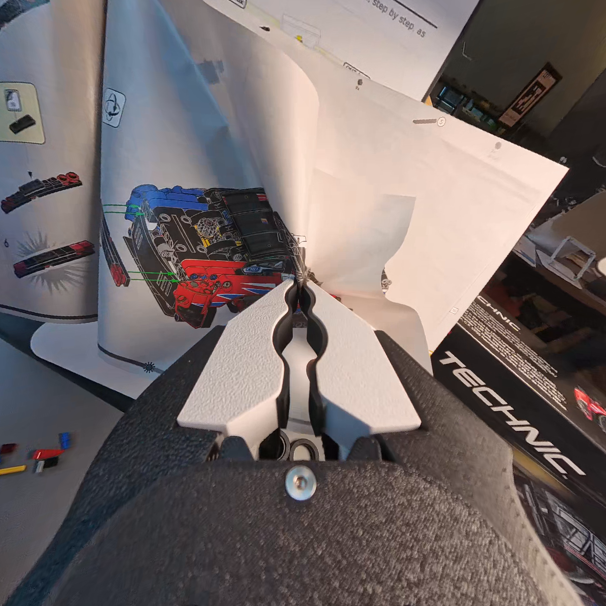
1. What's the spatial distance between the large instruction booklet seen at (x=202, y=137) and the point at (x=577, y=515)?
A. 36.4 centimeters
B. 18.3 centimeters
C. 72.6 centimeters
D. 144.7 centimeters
A
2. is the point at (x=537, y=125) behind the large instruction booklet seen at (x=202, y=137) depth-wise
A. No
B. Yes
B
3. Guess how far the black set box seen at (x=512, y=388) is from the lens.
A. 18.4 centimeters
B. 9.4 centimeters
A
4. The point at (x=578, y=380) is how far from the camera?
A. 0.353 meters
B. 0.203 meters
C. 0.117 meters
B
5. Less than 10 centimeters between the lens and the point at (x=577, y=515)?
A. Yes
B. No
B
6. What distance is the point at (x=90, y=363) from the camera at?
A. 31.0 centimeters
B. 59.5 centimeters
A
